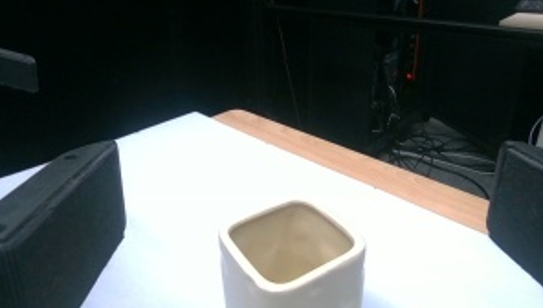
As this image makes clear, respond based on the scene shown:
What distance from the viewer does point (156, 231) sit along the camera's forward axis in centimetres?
45.0

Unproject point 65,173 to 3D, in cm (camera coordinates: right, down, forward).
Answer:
(-4.1, 0.4, 7.9)

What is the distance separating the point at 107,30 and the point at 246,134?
2.674ft

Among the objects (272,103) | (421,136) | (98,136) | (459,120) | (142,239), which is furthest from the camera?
(421,136)

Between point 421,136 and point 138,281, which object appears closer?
point 138,281

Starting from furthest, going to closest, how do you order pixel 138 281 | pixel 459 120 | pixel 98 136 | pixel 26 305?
pixel 459 120, pixel 98 136, pixel 138 281, pixel 26 305

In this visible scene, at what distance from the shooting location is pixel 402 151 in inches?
80.67

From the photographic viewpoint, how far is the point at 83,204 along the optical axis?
0.260 feet

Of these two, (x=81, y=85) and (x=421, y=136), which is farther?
(x=421, y=136)

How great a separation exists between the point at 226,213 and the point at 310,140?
10.51 inches

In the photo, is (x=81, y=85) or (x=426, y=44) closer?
(x=81, y=85)

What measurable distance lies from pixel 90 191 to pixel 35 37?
122.9 centimetres

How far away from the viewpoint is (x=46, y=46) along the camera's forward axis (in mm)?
1112

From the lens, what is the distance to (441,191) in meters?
0.542

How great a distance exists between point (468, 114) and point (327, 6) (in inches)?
33.66

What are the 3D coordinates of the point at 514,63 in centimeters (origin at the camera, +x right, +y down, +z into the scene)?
(96.6, -36.3, 158.6)

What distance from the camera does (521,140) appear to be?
1.719 metres

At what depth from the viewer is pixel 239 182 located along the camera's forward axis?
0.542 meters

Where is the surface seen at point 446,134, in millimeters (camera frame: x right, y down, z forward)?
(948, -107, 2181)

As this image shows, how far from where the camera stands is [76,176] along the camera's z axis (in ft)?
0.260

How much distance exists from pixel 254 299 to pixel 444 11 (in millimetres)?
2070

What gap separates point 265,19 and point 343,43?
380 millimetres

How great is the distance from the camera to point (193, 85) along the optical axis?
5.013ft
